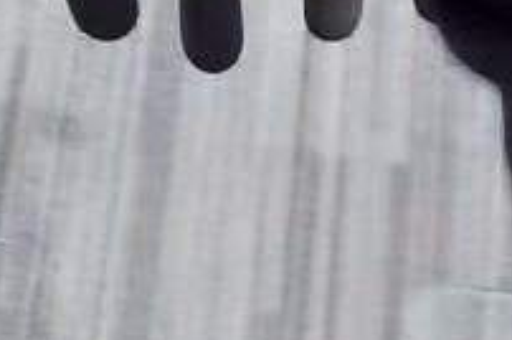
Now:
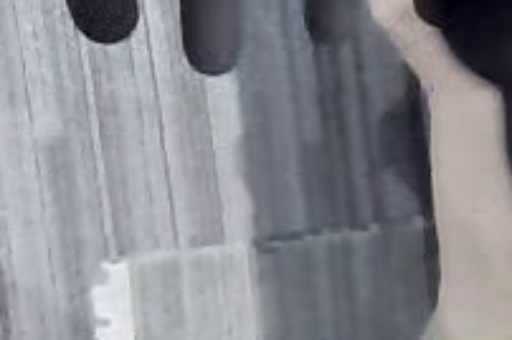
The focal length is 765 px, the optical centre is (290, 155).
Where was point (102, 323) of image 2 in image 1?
[407, 337]
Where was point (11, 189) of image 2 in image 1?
[355, 199]
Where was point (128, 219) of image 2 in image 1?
[444, 250]
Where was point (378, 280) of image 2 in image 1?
out of view
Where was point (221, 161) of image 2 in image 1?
out of view
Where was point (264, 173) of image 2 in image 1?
out of view
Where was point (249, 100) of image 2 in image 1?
out of view
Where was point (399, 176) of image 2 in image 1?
out of view
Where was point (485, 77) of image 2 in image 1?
on the gripper
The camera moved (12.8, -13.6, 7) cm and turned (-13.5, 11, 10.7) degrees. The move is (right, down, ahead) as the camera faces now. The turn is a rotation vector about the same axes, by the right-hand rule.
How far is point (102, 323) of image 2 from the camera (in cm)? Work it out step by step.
Match in image 1: (407, 337)
Lens distortion: small
Corrected for the turn = (407, 337) rotated by (13.5, -11, -10.7) degrees = (272, 142)
Shift in y = 142 - 323 = -181 px
Pixels from centre = 142 - 155 = -13 px
Depth = (focal length · move down - pixels from centre · move ahead) / shift = (765 · (-13.6) - (-13) · 7) / (-181) = (-10404 - (-91)) / (-181) = -10313 / (-181) = 57.0 cm
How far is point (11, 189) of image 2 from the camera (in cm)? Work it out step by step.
Match in image 1: (355, 199)
Lens distortion: small
Corrected for the turn = (355, 199) rotated by (13.5, -11, -10.7) degrees = (198, 18)
Shift in x = 198 - 11 = 187 px
Pixels from centre = 198 - 290 = -92 px
Depth = (focal length · move right - pixels from centre · move ahead) / shift = (765 · 12.8 - (-92) · 7) / 187 = (9792 - (-644)) / 187 = 10436 / 187 = 55.8 cm
